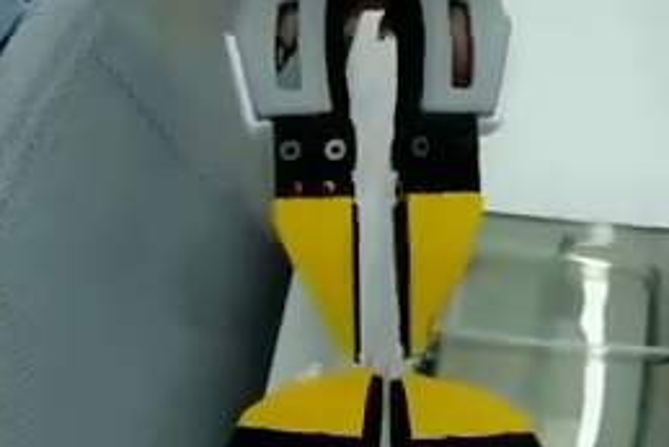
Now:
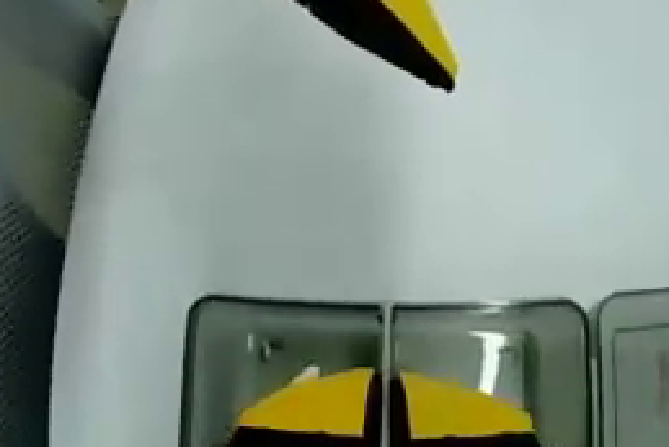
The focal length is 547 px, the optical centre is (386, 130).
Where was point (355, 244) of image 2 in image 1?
[542, 195]
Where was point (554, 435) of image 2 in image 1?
[668, 334]
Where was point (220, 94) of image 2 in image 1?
hidden
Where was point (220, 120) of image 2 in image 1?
hidden
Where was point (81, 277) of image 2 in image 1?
hidden
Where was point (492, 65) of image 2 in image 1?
[641, 82]
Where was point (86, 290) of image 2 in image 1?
hidden
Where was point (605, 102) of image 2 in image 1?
out of view
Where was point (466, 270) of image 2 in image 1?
[616, 220]
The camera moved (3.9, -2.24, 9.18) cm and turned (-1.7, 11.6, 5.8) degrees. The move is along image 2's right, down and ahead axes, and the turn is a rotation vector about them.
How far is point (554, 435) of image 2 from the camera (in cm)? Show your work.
Match in image 1: (668, 334)
Lens distortion: too large to triangulate
Depth by eye ≈ 15.3 cm
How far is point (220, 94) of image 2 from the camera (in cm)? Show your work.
Match in image 1: hidden, so can't triangulate
Depth by eye ≈ 23.3 cm
